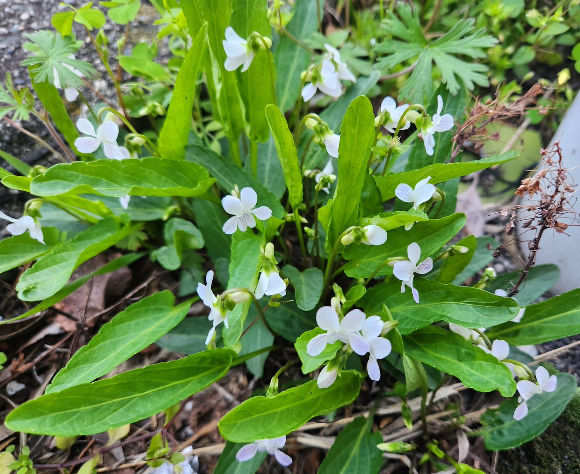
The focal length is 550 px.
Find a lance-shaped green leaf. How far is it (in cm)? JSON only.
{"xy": [119, 397], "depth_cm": 18.0}
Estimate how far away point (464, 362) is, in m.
0.18
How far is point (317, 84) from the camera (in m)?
0.21
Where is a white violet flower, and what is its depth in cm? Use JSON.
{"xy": [211, 305], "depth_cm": 17.3}
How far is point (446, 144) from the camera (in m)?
0.22
